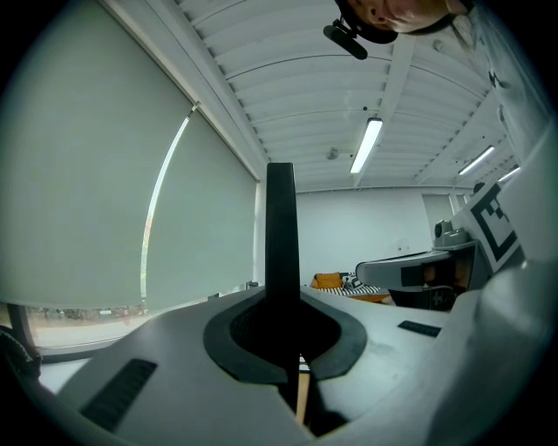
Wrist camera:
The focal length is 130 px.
[request] Say how far the surface at column 238, row 281 is from the surface at column 224, row 252. Give it in meters. Format: JSON
[reply] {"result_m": 0.56}
[request] Say how far the surface at column 180, row 189 is from the surface at column 270, row 133. Give it in meters. Format: JSON
[reply] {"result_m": 1.70}
[request] Say how far the surface at column 360, row 160 is from the surface at column 381, row 189. Give it in meters. Format: JSON
[reply] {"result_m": 2.03}
